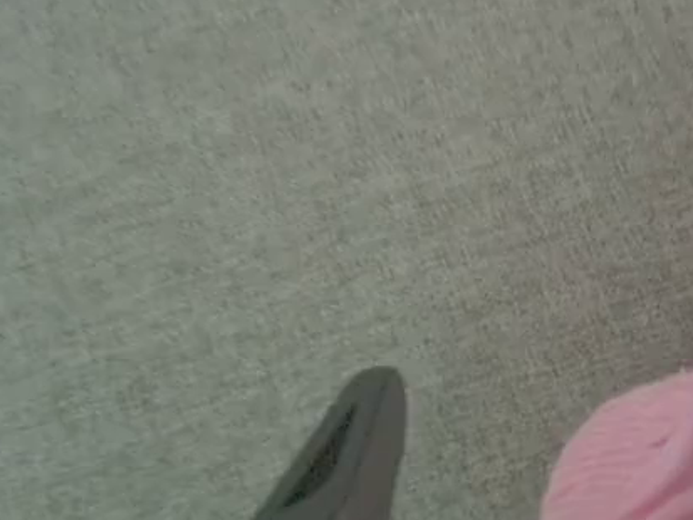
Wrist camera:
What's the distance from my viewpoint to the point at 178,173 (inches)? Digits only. 6.0
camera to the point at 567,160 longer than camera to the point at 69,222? no
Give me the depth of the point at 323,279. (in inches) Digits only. 5.6
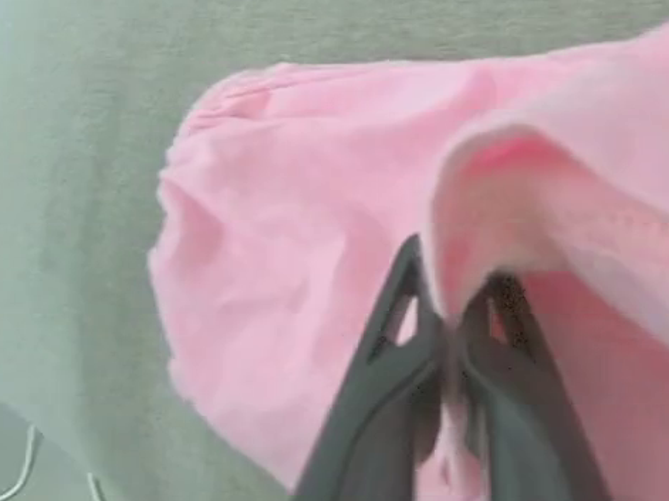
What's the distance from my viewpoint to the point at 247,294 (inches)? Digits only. 8.1
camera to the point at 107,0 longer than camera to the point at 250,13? yes
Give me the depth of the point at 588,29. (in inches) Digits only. 7.3
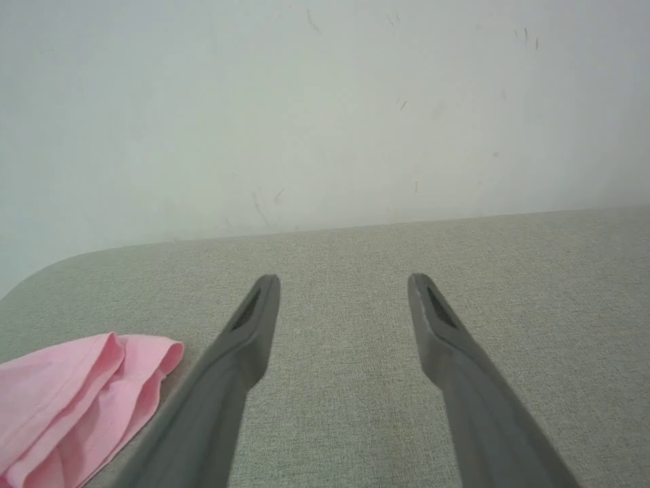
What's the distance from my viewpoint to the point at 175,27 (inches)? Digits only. 16.6
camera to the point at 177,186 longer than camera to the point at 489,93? yes
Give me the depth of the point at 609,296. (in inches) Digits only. 10.8
